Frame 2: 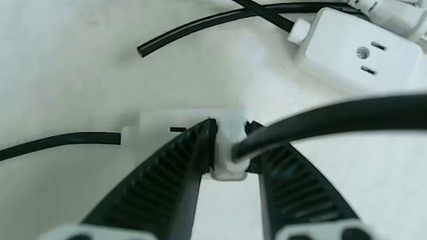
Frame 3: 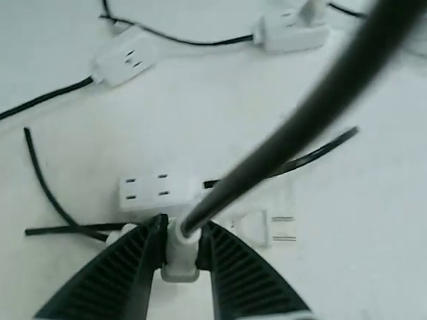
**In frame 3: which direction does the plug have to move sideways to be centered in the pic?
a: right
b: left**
a

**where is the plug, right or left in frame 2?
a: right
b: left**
a

